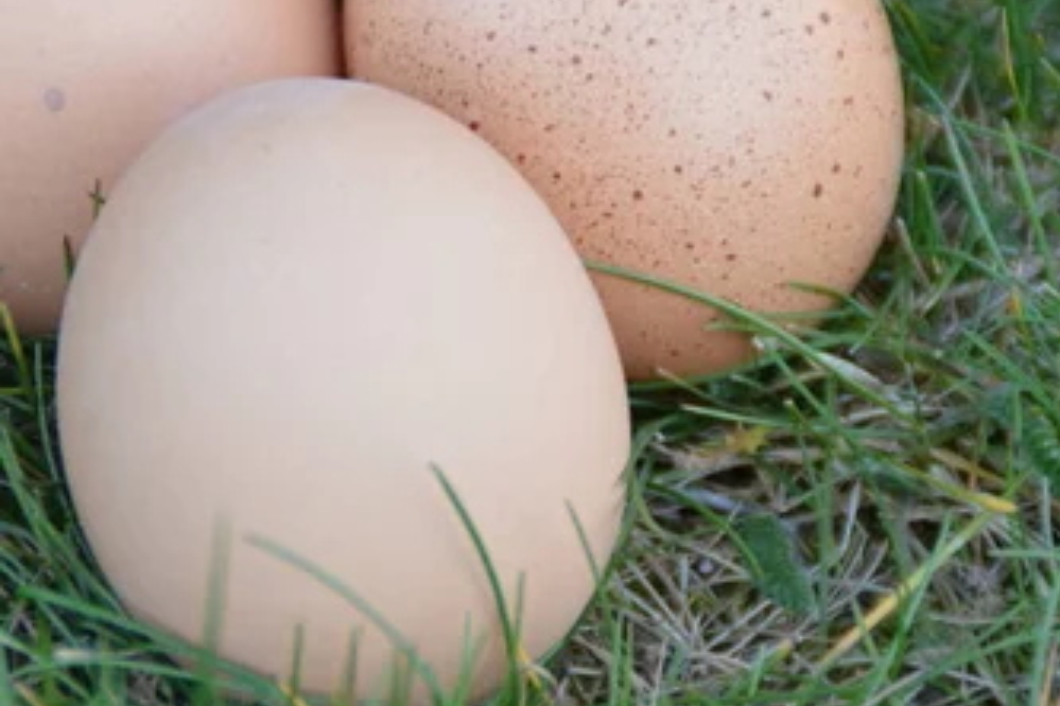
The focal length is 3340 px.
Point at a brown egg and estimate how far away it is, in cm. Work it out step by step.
Location: (339, 399)
Opposite edges: (198, 112), (485, 691)
Size in pixels = √((485 - 198)² + (691 - 112)²) = 646 px
Actual size ≈ 4.9 cm
Depth = focal length × actual size / size in pixels = 3340 × 4.9 / 646 = 25.3 cm
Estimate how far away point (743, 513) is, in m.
0.290
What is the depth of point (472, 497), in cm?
25.4
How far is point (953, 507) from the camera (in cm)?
28.7
